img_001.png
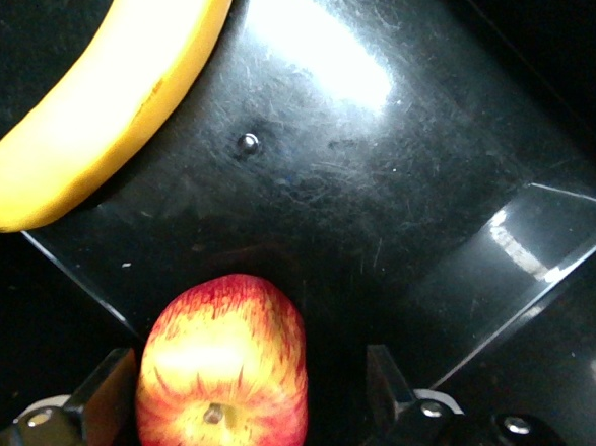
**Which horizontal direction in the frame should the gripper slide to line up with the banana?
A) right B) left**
B

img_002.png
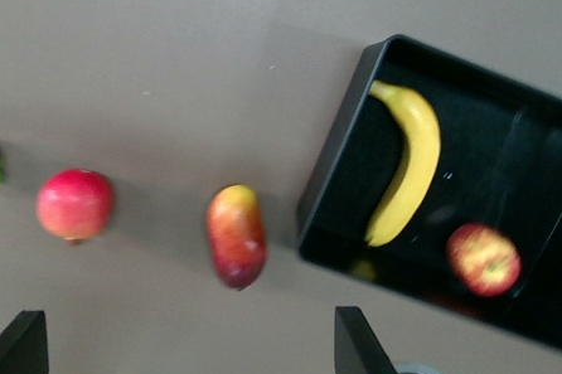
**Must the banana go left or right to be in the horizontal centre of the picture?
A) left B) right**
A

